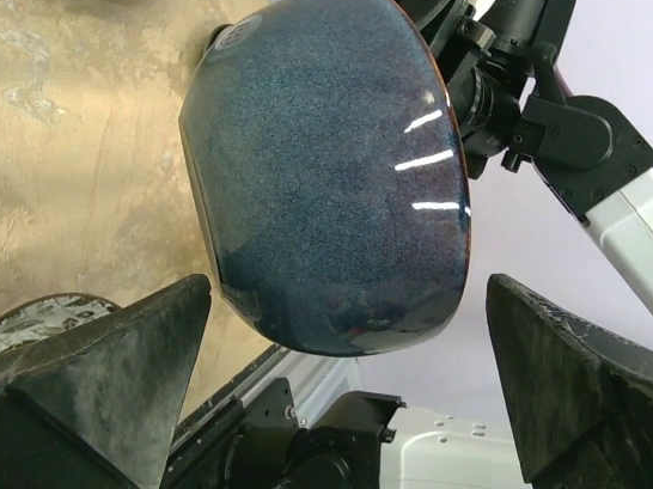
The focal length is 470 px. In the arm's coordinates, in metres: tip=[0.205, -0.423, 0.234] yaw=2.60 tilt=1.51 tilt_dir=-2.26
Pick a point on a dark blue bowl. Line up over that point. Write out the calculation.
Dark blue bowl: pixel (323, 148)
Where the gripper would land: (347, 284)
Offset right in the image ≈ -0.044 m
Offset up in the image ≈ 0.018 m
Image right, in the arm's axes = (cos(yaw), sin(yaw)) = (cos(2.60), sin(2.60)) = (-0.857, 0.516)
Image up, in the arm's axes = (-sin(yaw), cos(yaw)) = (-0.516, -0.857)
Move = offset right * image right + offset up * image up = -0.044 * (-0.857, 0.516) + 0.018 * (-0.516, -0.857) = (0.028, -0.038) m
New position = tip + move = (0.205, -0.423) + (0.028, -0.038) = (0.233, -0.461) m
Length of the move = sqrt(0.028^2 + (-0.038)^2) = 0.047 m
Lined up already (within 0.02 m)? 0.047 >= 0.02, so no
